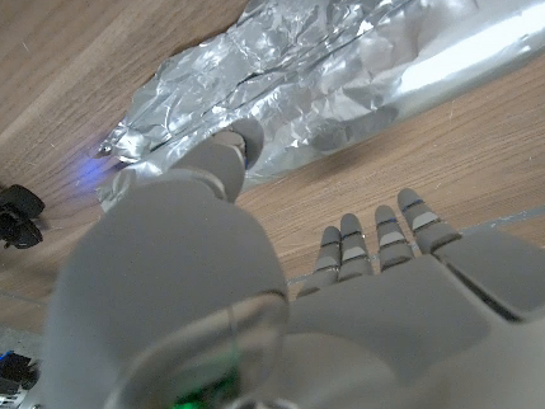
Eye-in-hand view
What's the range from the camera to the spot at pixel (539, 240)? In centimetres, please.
Maybe 32 centimetres.
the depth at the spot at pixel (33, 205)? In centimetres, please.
Close to 33 centimetres.
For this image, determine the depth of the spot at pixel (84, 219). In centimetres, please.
About 36 centimetres from the camera.
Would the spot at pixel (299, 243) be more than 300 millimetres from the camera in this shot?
Yes.
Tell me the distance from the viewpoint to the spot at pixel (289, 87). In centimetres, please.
The camera is 18 centimetres from the spot at pixel (289, 87).
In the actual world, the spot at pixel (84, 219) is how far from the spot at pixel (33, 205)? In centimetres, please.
Looks like 4 centimetres.
